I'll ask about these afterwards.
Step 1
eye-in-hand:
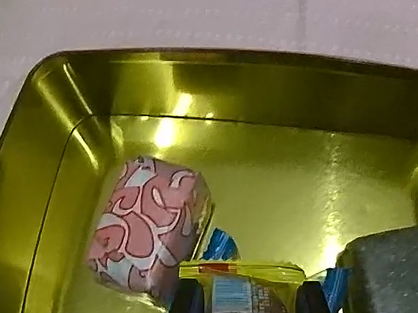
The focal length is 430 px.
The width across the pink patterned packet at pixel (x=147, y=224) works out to 0.038 m.
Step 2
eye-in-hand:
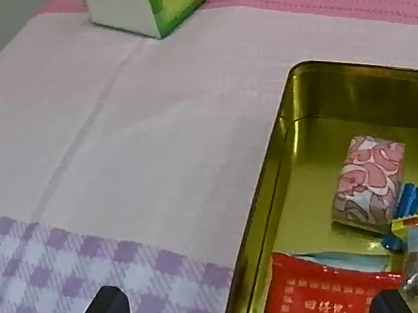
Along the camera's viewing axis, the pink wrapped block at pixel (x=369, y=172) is 0.221 m out.
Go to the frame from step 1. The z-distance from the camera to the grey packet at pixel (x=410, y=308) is 0.128 m.
